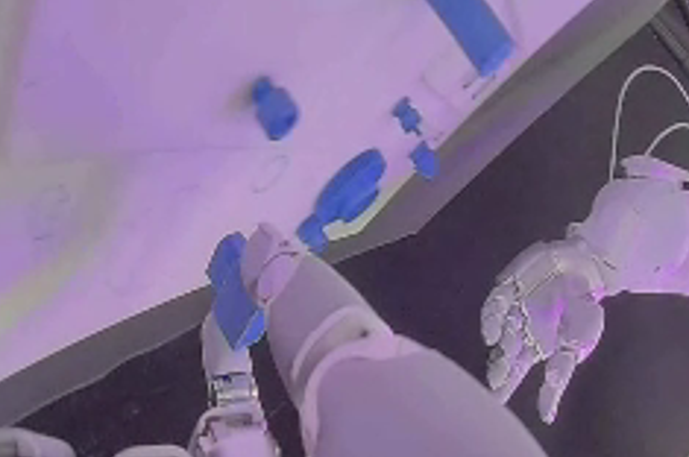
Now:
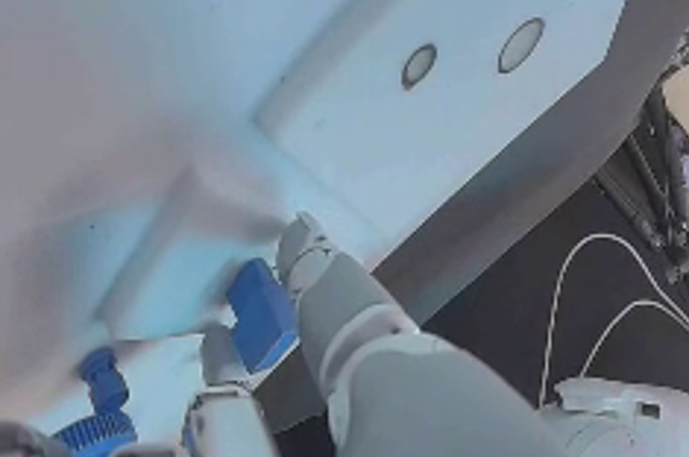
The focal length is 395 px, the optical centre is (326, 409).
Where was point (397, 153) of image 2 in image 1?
[542, 10]
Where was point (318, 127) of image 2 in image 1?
out of view
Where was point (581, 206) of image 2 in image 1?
[636, 50]
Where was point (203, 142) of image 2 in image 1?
out of view
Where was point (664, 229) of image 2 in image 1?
out of view
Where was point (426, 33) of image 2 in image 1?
out of view
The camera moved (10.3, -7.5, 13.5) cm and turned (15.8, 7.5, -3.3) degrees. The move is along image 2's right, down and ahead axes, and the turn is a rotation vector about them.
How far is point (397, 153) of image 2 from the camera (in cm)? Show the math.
In image 1: (542, 10)
Lens distortion: too large to triangulate
Depth ≈ 12.9 cm
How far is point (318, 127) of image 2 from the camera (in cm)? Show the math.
In image 1: out of view, so can't triangulate
Depth ≈ 9.4 cm
